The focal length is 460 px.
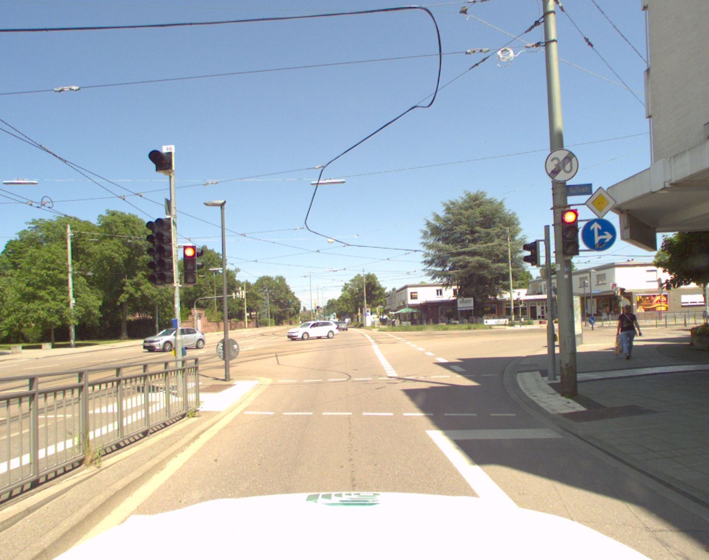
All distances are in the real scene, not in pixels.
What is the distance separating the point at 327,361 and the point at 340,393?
7613mm

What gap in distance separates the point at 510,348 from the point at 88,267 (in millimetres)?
42383

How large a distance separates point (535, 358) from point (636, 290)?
4930cm

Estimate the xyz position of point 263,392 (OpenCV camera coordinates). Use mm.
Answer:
(-2025, 2468, 9761)

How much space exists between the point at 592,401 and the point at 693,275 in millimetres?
10358

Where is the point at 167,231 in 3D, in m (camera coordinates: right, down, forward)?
(-3.82, -0.95, 9.24)

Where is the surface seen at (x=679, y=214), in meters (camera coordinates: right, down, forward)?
(6.61, -1.28, 9.73)

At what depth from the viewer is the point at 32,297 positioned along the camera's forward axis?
36.8 meters

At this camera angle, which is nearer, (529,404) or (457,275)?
(529,404)

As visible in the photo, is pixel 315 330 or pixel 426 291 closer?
pixel 315 330

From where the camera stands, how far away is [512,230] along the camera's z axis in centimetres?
6279

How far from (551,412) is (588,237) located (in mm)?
3227

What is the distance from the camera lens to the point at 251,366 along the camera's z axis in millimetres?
15625

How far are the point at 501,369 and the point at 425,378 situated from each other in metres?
2.73

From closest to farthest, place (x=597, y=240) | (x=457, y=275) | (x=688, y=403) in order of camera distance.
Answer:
(x=688, y=403)
(x=597, y=240)
(x=457, y=275)

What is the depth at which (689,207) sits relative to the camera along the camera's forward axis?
9472 mm

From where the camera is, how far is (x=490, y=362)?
14.7 m

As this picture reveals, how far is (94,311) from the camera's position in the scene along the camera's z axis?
38.8 m

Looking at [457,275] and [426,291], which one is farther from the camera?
[426,291]

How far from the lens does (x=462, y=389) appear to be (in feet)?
31.8

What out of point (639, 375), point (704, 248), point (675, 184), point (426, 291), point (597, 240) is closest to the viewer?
point (675, 184)

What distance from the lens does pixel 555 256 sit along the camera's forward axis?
860 cm

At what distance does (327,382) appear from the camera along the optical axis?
11.1 metres
